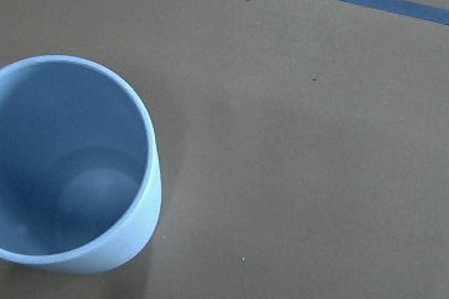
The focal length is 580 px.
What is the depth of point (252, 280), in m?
0.298
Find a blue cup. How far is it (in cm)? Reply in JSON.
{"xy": [50, 172], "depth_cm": 30.0}
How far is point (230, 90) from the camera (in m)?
0.331
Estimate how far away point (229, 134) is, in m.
0.323
